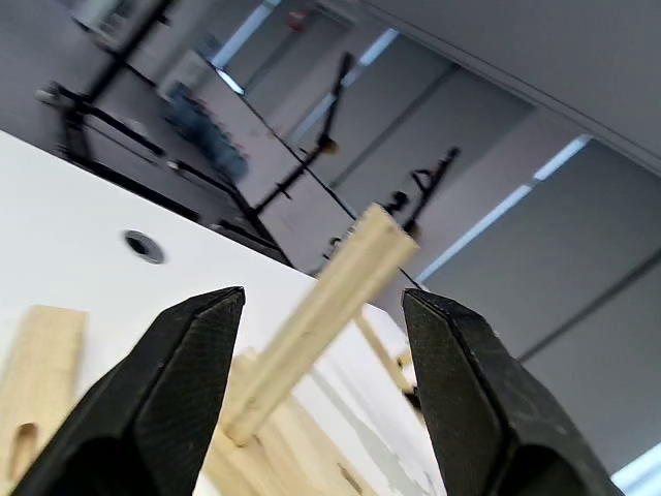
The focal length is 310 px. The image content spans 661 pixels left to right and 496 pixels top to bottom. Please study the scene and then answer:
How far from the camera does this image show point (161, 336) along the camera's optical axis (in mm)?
66

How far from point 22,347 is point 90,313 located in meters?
0.085

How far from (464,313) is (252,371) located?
0.222 meters

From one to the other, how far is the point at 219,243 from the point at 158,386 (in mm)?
577

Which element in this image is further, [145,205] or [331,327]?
[145,205]

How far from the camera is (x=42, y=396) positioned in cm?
18.4

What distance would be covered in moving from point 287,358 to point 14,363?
0.169 metres

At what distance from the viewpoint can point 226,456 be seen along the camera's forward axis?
0.829 ft

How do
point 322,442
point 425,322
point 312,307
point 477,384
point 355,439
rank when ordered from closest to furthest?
1. point 477,384
2. point 425,322
3. point 312,307
4. point 322,442
5. point 355,439

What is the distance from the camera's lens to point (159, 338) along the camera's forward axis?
0.215 ft

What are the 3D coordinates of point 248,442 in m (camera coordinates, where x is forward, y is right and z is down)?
(0.276, -0.072, 0.151)

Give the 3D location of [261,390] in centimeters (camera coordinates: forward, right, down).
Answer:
(25.7, -5.6, 9.8)

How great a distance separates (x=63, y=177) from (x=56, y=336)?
0.872 feet

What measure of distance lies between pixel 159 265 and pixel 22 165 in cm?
17.2

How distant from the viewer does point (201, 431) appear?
74 mm

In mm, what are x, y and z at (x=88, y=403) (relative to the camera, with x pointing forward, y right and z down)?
(53, -41, 22)

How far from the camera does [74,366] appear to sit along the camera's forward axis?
8.38 inches

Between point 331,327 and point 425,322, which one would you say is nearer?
point 425,322

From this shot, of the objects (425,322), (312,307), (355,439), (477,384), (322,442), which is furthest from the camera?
(355,439)

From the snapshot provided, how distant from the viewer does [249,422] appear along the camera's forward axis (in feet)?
0.867

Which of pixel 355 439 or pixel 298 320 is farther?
pixel 355 439

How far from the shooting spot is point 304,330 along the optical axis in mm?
247

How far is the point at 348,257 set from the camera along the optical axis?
23.6 centimetres
